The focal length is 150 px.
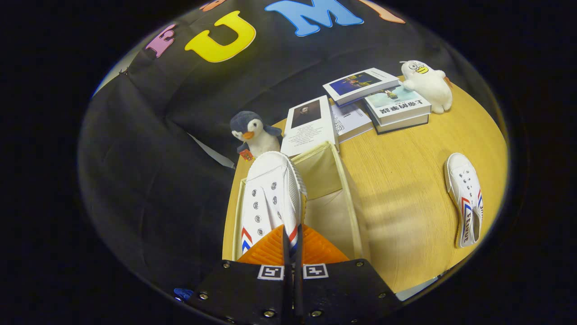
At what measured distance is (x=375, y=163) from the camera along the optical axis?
0.320m

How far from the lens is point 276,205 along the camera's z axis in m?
0.146

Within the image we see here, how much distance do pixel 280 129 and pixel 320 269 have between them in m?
0.452

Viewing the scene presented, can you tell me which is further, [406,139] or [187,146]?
[187,146]

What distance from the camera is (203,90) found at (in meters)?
0.567

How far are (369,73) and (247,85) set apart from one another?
0.543m

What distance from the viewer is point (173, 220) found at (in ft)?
1.822

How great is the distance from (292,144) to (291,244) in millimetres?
343

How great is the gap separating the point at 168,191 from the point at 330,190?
0.810m

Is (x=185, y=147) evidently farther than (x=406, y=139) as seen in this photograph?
Yes

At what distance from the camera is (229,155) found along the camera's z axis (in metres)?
1.023

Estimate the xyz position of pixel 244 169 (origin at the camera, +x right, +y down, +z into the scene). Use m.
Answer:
(-0.208, 0.009, 0.625)

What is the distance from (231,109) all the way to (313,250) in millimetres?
818

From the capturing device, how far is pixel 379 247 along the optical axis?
215 mm

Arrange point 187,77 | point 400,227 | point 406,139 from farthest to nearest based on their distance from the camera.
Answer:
1. point 187,77
2. point 406,139
3. point 400,227

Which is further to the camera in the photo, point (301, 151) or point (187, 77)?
point (187, 77)

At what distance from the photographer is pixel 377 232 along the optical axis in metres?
0.237

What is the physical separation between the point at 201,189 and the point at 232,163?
376 mm

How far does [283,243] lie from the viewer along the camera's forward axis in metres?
0.104

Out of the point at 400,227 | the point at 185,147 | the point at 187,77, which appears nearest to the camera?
the point at 400,227

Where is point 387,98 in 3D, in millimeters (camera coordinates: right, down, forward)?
(265, -224, 305)

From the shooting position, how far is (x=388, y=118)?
0.285 m

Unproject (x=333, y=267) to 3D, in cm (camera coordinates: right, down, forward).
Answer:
(2.4, 6.6, 6.4)
